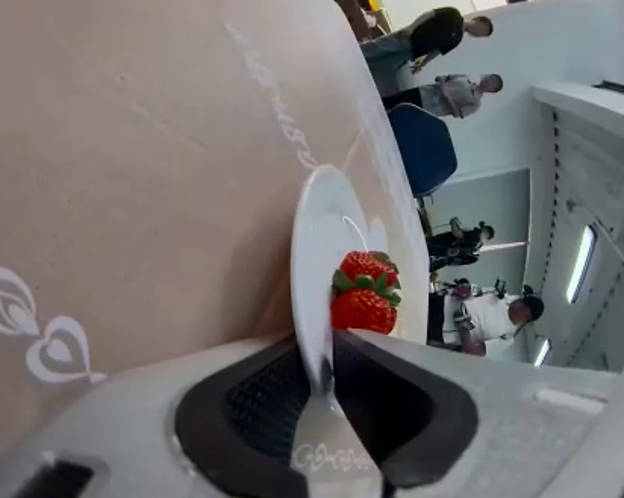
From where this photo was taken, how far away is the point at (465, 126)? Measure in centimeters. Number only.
263.9
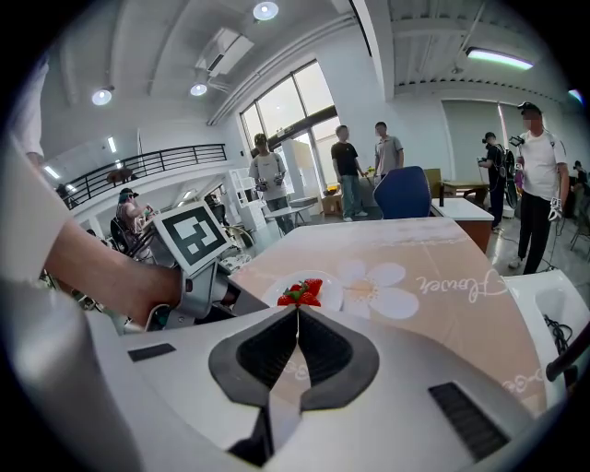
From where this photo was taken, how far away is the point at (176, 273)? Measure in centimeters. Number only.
9.7
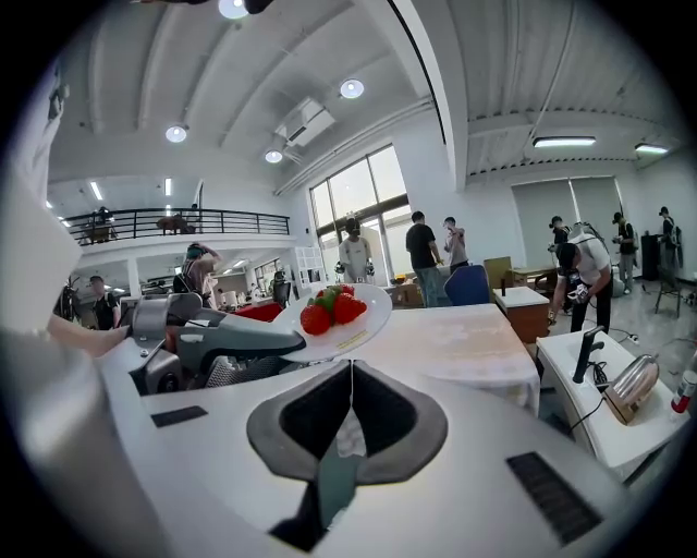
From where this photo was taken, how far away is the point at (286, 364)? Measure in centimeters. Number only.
14.3
